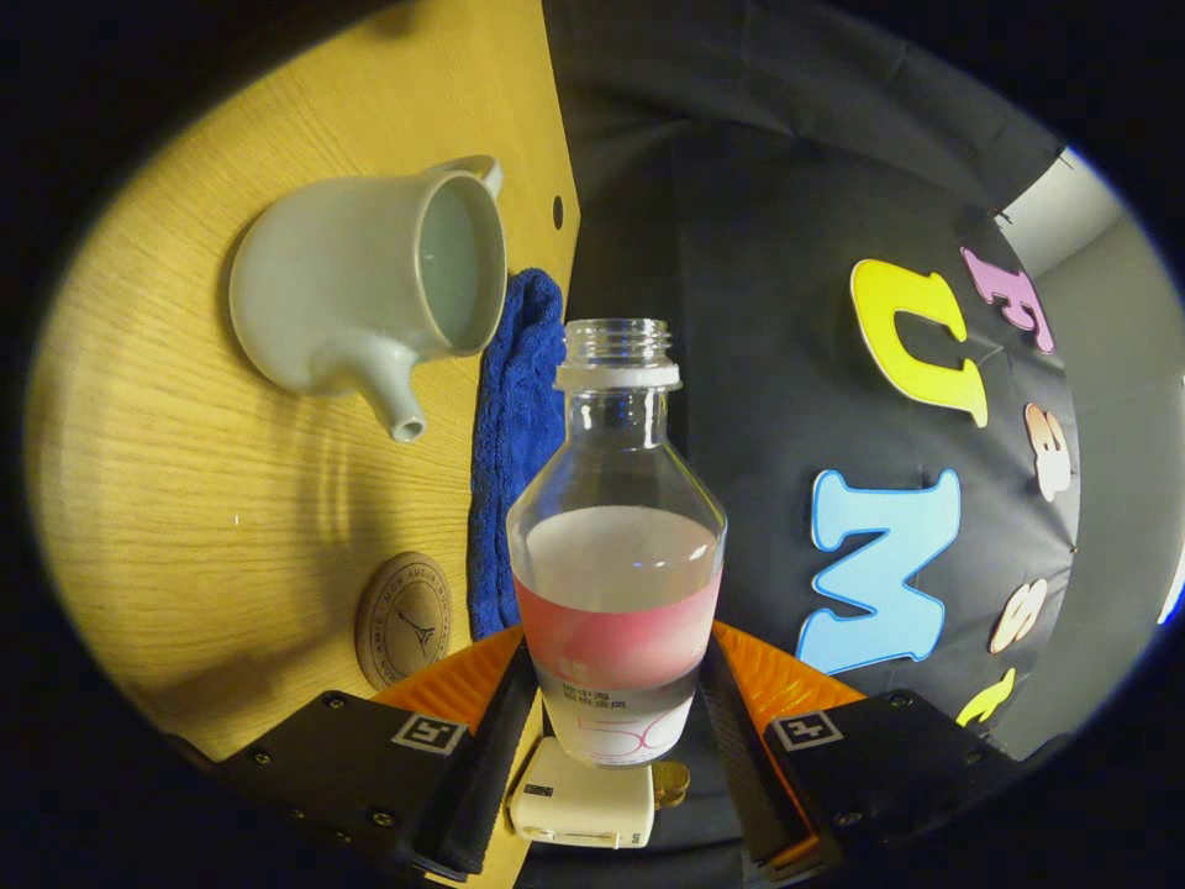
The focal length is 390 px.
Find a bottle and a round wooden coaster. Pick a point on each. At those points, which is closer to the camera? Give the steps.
Bottle: at (615, 516), depth ≈ 8.6 cm
Round wooden coaster: at (406, 606), depth ≈ 17.1 cm
Compare the depths: 8.6 < 17.1
Closer to the camera: bottle
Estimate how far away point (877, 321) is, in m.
0.52
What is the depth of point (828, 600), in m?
0.47
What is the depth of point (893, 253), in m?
0.54
